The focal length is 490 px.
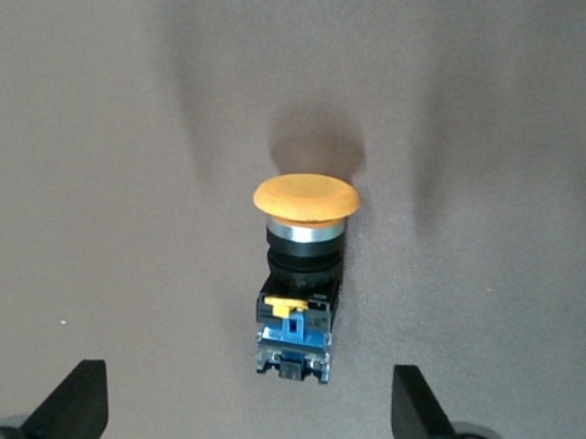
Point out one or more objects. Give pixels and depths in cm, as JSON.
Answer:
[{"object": "button", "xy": [301, 279], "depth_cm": 17.6}]

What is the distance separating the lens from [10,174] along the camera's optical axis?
0.224m

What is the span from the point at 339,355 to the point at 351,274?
4.3cm

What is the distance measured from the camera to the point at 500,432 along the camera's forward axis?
0.725 ft

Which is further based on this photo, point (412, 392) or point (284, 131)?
point (284, 131)

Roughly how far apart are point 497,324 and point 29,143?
21.8 centimetres

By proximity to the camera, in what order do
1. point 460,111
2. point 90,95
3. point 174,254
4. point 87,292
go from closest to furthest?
1. point 460,111
2. point 90,95
3. point 174,254
4. point 87,292

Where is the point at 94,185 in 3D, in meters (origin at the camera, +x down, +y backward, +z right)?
(-0.015, -0.217, -0.090)

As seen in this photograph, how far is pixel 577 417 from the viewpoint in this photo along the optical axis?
0.210 m

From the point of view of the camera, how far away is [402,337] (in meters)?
0.213

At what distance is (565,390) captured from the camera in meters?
0.206

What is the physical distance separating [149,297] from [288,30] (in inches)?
5.51

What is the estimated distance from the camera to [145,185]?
0.211m

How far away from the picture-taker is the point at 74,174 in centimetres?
21.7

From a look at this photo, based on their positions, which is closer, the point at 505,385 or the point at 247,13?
the point at 247,13

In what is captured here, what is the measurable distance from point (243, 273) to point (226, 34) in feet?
0.332

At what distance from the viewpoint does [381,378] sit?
0.734ft

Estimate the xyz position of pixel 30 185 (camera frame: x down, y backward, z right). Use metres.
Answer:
(-0.016, -0.224, -0.124)
